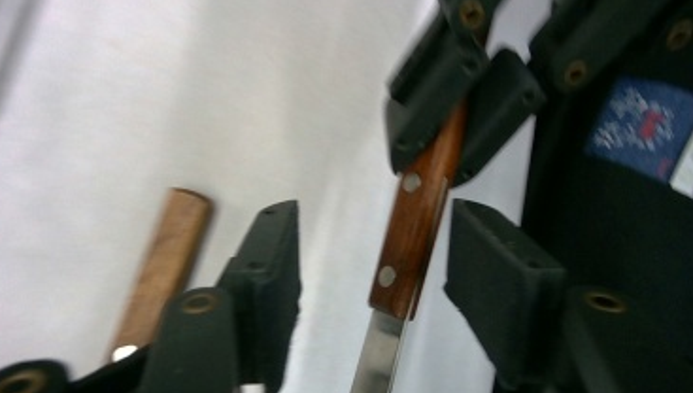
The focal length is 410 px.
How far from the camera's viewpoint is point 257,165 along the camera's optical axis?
0.554 ft

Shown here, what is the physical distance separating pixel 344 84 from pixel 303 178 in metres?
0.046

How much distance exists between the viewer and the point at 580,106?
0.233 metres

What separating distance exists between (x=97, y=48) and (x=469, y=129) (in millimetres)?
152

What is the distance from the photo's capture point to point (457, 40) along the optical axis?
10.1 centimetres

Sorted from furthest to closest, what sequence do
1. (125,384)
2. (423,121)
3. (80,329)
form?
1. (80,329)
2. (423,121)
3. (125,384)

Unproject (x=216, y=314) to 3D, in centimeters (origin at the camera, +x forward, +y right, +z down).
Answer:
(6.4, -2.0, 1.8)

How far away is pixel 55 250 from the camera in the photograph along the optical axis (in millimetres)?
152

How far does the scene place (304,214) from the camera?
16.8 cm

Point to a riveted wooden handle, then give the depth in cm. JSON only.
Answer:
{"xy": [414, 227], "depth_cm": 11.5}

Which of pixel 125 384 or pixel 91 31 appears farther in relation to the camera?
pixel 91 31

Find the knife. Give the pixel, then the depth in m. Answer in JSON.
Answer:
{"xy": [165, 261], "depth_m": 0.148}

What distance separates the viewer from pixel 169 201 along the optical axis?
151 mm

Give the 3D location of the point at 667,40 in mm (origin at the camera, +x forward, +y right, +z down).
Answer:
(99, 77, -37)

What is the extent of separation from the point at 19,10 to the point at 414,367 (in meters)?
0.216

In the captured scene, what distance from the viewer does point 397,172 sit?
12.5 centimetres

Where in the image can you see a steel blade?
(371,375)

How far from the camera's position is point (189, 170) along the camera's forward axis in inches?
6.47

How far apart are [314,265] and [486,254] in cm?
9.3

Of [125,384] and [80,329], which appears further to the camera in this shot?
[80,329]
